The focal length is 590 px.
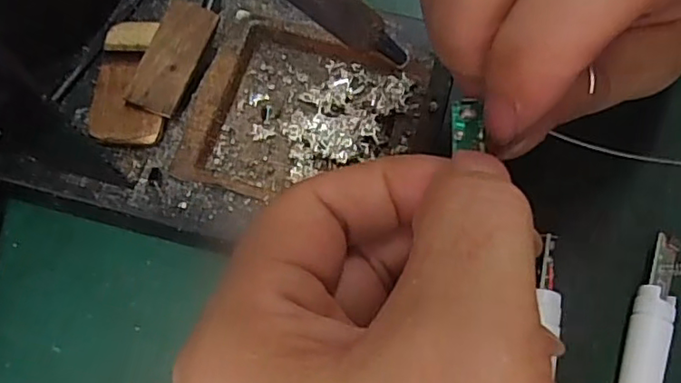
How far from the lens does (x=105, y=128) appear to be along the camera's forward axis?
0.192m

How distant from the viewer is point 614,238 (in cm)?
19.7

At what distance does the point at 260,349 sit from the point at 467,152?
6.2cm

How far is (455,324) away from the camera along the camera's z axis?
0.263ft

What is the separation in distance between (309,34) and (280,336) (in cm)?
14.0

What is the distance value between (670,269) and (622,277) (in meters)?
0.015

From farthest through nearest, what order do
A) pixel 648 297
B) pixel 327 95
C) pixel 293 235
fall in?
pixel 327 95
pixel 648 297
pixel 293 235

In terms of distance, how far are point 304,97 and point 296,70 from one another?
0.013m

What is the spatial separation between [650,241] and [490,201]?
4.88 inches

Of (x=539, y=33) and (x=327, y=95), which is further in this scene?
(x=327, y=95)

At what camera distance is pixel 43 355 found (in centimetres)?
18.2

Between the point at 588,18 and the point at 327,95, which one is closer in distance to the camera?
the point at 588,18

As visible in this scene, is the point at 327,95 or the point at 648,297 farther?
the point at 327,95

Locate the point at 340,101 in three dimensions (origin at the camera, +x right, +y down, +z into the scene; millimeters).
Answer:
(0, -32, 209)

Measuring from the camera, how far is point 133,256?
19.3 centimetres

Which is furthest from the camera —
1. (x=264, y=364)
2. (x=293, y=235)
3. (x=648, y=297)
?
(x=648, y=297)

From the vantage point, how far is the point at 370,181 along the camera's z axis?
0.440 feet

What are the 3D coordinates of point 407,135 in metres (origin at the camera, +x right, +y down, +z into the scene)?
(0.022, -0.019, 0.194)

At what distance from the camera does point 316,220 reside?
12.4cm

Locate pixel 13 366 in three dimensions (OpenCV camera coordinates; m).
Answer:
(-0.100, 0.053, 0.181)

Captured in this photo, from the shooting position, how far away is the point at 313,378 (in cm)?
8.9

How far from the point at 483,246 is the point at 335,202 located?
0.152ft

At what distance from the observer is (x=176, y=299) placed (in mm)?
189
